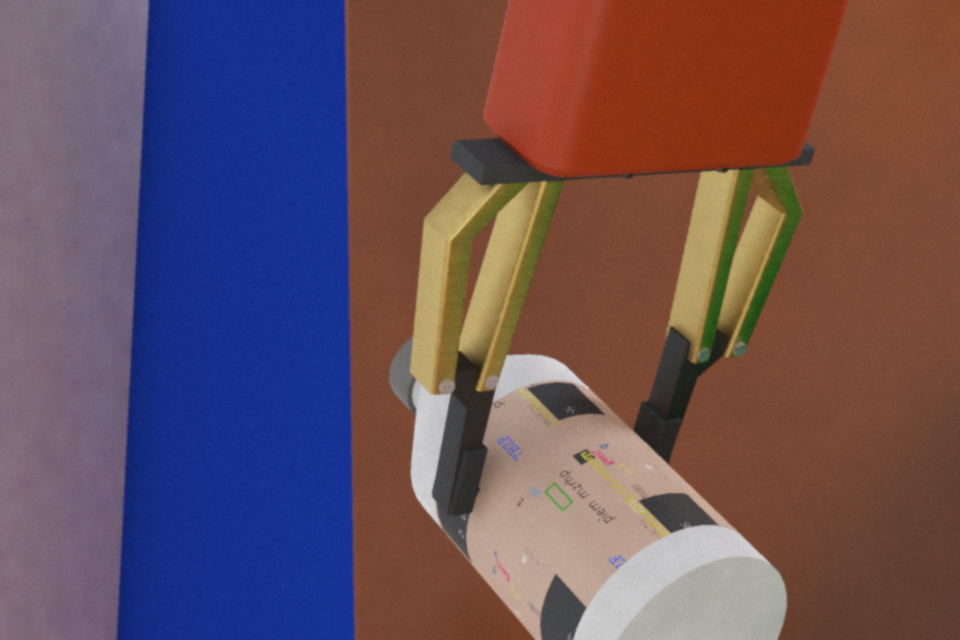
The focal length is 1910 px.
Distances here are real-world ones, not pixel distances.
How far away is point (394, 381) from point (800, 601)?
0.193 meters

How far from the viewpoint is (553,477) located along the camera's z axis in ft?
1.850

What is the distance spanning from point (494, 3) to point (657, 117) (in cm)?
38.5

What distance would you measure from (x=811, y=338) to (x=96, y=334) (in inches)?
34.42

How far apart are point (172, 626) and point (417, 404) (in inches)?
37.52

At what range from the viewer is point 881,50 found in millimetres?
860

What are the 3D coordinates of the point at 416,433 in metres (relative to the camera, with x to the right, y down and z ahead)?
(-0.020, 0.036, 0.612)

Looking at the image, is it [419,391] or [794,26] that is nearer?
[794,26]

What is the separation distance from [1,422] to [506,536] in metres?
0.760

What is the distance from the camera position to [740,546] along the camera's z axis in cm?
54.2

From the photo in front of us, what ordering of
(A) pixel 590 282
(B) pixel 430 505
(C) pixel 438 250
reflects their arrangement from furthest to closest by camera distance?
(A) pixel 590 282
(B) pixel 430 505
(C) pixel 438 250

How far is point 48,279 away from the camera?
1.403 metres

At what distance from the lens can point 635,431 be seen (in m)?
0.617

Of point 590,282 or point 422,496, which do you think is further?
point 590,282

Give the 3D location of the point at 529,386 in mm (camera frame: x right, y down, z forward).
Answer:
(15, 21, 595)

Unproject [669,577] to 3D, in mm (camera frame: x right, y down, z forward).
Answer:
(52, 71, 527)

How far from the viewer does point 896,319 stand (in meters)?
0.791

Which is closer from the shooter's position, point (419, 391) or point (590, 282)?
point (419, 391)

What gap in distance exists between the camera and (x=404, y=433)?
2.556 feet

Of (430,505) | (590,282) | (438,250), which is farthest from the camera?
(590,282)

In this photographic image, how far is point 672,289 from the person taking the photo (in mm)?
805

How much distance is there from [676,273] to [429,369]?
0.285 meters

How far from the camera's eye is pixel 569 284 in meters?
0.809
